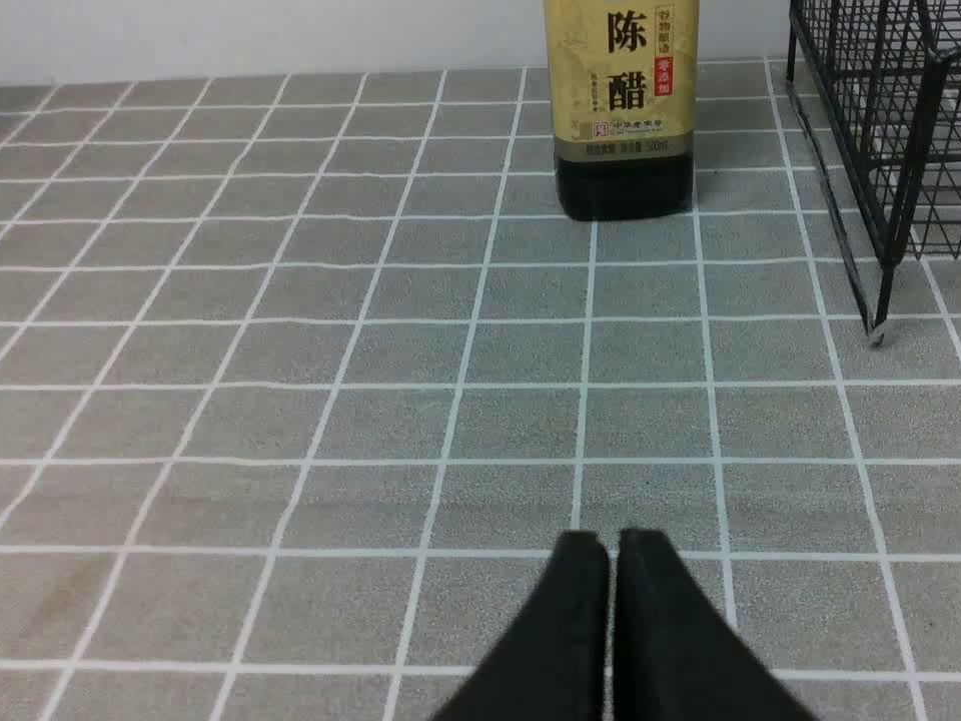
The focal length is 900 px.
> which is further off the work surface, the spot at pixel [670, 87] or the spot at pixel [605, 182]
the spot at pixel [670, 87]
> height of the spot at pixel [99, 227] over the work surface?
around 0 millimetres
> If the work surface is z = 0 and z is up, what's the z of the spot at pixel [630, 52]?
around 82 millimetres
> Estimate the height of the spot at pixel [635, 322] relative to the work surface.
around 0 millimetres
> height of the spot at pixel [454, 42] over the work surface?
around 16 millimetres
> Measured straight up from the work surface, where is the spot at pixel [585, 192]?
around 17 millimetres
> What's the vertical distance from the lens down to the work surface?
around 235 millimetres
